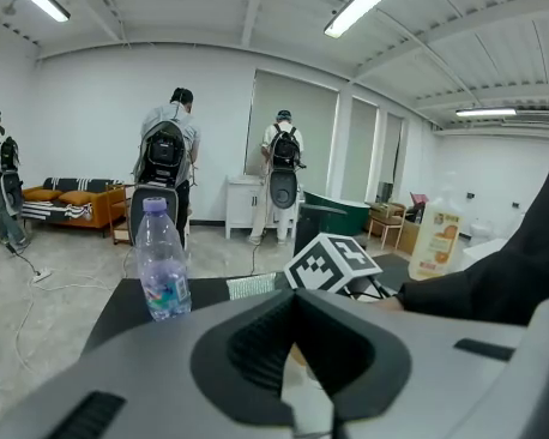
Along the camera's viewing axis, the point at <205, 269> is 1.69 m out.
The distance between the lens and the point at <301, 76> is 2.43 m.
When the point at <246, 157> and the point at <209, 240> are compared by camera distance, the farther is the point at <246, 157>.
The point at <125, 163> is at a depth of 2.11 m.
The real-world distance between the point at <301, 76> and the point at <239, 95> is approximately 1.11 m.
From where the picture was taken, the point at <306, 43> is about 1.91 m away.
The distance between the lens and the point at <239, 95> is 2.31 m.
